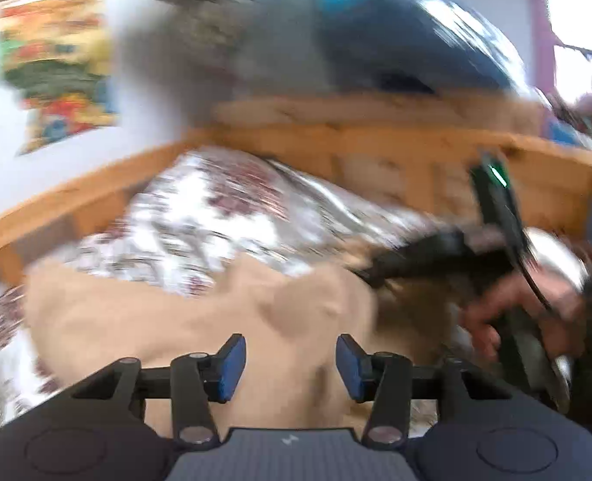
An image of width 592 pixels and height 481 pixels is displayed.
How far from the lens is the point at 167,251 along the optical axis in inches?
19.49

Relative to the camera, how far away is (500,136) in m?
0.389

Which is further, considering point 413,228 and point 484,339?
point 413,228

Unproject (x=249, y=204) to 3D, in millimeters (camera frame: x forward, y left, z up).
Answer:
(538, 78, 61)

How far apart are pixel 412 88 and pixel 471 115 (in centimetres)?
10.2

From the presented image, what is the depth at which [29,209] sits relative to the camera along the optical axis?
1.460ft

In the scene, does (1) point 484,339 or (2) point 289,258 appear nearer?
(1) point 484,339

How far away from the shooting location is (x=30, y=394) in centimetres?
27.2

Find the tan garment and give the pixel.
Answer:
[158,318]

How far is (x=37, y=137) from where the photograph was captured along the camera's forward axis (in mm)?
480

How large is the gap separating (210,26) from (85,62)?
299 mm

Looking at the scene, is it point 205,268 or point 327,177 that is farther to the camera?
point 327,177

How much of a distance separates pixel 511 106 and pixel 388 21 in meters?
0.219

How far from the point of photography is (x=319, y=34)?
0.431m

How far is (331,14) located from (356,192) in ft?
1.094

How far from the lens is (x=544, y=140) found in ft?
1.175

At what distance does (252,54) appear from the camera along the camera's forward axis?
1.659ft

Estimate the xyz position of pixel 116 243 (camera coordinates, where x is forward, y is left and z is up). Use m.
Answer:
(0.524, 0.326, -0.002)
